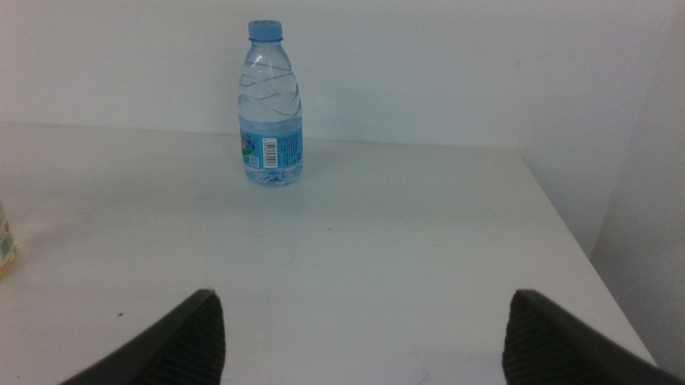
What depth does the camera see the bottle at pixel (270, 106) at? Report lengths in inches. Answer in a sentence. From where the picture was taken, the bottle at pixel (270, 106) is about 19.0 in away.
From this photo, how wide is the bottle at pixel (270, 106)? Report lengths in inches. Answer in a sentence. The span of the bottle at pixel (270, 106) from edge to edge is 2.5 in.
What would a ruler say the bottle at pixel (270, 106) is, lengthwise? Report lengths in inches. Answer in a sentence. In the real world, the longest dimension of the bottle at pixel (270, 106) is about 6.6 in.
